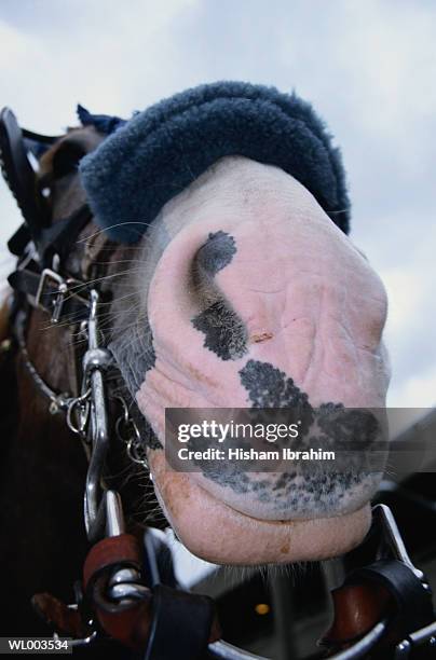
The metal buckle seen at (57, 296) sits 635 millimetres from the camera.
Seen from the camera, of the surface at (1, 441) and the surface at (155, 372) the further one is the surface at (1, 441).
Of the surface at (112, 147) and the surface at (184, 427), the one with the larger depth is the surface at (112, 147).
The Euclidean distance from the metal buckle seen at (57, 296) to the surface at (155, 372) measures 200 millimetres.
